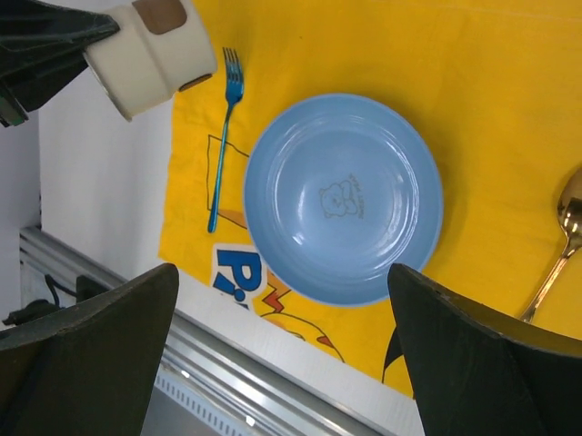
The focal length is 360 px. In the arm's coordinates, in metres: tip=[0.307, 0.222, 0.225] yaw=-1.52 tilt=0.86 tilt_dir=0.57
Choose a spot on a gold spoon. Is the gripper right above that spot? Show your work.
Gold spoon: at (570, 199)
Where the gripper would land: (396, 213)
Error right in the picture ≈ 0.126 m
Error up in the picture ≈ 0.021 m
Picture right, in the arm's axes = (cos(yaw), sin(yaw)) = (cos(-1.52), sin(-1.52)) = (0.051, -0.999)
Picture up, in the arm's axes = (-sin(yaw), cos(yaw)) = (0.999, 0.051)
Move = error right × picture right + error up × picture up = 0.126 × (0.051, -0.999) + 0.021 × (0.999, 0.051) = (0.027, -0.125) m
Target = tip + move = (0.307, 0.222) + (0.027, -0.125) = (0.334, 0.097) m
Distance to move = √(0.027² + (-0.125)²) = 0.128 m
Lined up (within 0.02 m)? 0.128 ≥ 0.02, so no
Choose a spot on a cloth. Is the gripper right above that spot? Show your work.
Cloth: at (482, 73)
Where the gripper would land: (396, 213)
Error right in the picture ≈ 0.061 m
Error up in the picture ≈ 0.115 m
Picture right, in the arm's axes = (cos(yaw), sin(yaw)) = (cos(-1.52), sin(-1.52)) = (0.051, -0.999)
Picture up, in the arm's axes = (-sin(yaw), cos(yaw)) = (0.999, 0.051)
Move = error right × picture right + error up × picture up = 0.061 × (0.051, -0.999) + 0.115 × (0.999, 0.051) = (0.118, -0.055) m
Target = tip + move = (0.307, 0.222) + (0.118, -0.055) = (0.425, 0.167) m
Distance to move = √(0.118² + (-0.055)²) = 0.130 m
Lined up (within 0.02 m)? 0.130 ≥ 0.02, so no
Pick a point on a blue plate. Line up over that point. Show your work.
Blue plate: at (344, 190)
Where the gripper would land: (396, 213)
Error right in the picture ≈ -0.052 m
Error up in the picture ≈ 0.019 m
Picture right, in the arm's axes = (cos(yaw), sin(yaw)) = (cos(-1.52), sin(-1.52)) = (0.051, -0.999)
Picture up, in the arm's axes = (-sin(yaw), cos(yaw)) = (0.999, 0.051)
Move = error right × picture right + error up × picture up = -0.052 × (0.051, -0.999) + 0.019 × (0.999, 0.051) = (0.016, 0.053) m
Target = tip + move = (0.307, 0.222) + (0.016, 0.053) = (0.323, 0.275) m
Distance to move = √(0.016² + 0.053²) = 0.055 m
Lined up before the move (within 0.02 m)? 0.055 ≥ 0.02, so no
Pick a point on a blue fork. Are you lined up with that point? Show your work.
Blue fork: at (235, 84)
Where the gripper would land: (396, 213)
Error right in the picture ≈ -0.180 m
Error up in the picture ≈ 0.130 m
Picture right, in the arm's axes = (cos(yaw), sin(yaw)) = (cos(-1.52), sin(-1.52)) = (0.051, -0.999)
Picture up, in the arm's axes = (-sin(yaw), cos(yaw)) = (0.999, 0.051)
Move = error right × picture right + error up × picture up = -0.180 × (0.051, -0.999) + 0.130 × (0.999, 0.051) = (0.121, 0.186) m
Target = tip + move = (0.307, 0.222) + (0.121, 0.186) = (0.428, 0.408) m
Distance to move = √(0.121² + 0.186²) = 0.222 m
Lined up (within 0.02 m)? 0.222 ≥ 0.02, so no
